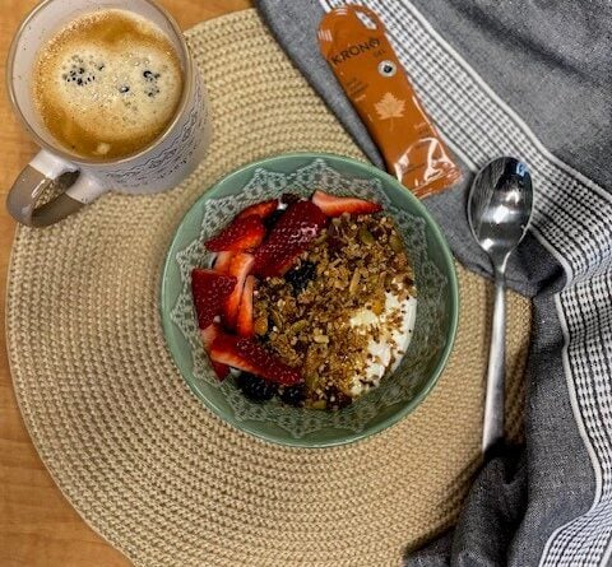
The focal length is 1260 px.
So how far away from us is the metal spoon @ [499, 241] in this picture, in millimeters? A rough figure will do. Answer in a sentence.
The distance between the lens and the metal spoon @ [499, 241] is 677 millimetres.
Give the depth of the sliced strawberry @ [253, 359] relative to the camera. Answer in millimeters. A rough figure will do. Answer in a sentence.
The distance from the camera to the sliced strawberry @ [253, 359] is 648 millimetres.
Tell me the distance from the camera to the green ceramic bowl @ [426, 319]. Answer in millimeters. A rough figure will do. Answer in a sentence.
Relative to the camera, the green ceramic bowl @ [426, 319] sits at a depth of 667 millimetres.
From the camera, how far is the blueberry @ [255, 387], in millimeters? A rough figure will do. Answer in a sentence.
Along the camera's viewing axis, the blueberry @ [255, 387] is 653 millimetres out.
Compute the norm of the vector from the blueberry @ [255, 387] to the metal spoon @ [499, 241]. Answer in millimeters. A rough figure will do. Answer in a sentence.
A straight line from the blueberry @ [255, 387] to the metal spoon @ [499, 241] would be 153 millimetres long.
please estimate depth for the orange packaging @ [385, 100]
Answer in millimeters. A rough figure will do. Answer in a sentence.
The picture puts the orange packaging @ [385, 100] at a depth of 677 millimetres.
